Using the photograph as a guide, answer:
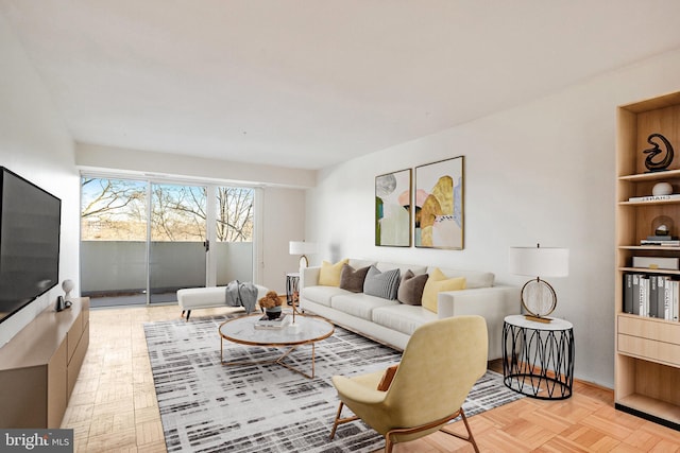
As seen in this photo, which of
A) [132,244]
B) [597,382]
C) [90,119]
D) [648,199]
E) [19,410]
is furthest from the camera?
[132,244]

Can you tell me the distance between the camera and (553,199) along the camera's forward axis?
3.40 m

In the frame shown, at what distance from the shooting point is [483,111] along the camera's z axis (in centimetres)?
394

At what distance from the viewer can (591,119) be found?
3137 mm

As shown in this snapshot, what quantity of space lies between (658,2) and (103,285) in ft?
24.1

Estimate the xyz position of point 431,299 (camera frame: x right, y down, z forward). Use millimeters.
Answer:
(949, 757, 3824)

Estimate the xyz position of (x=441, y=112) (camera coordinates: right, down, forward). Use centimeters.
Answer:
(109, -122, 399)

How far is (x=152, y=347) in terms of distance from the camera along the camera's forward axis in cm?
399

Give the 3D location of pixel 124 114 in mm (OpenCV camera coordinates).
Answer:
(-2389, -1250, 4113)

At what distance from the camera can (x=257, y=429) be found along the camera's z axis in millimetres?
2336

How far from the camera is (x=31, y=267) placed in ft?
8.39

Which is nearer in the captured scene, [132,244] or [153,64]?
[153,64]

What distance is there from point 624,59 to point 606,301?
6.18 ft

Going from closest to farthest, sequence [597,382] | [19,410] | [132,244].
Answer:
[19,410] < [597,382] < [132,244]

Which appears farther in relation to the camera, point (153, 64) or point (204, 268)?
point (204, 268)

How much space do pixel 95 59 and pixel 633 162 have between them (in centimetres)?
419

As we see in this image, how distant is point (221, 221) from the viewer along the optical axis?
7008 mm

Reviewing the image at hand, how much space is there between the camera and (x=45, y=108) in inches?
134

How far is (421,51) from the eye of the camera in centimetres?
268

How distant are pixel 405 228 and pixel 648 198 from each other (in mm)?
2910

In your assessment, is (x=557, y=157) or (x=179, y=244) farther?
(x=179, y=244)

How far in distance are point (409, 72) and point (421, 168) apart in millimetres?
2022

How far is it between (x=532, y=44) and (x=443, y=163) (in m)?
2.10
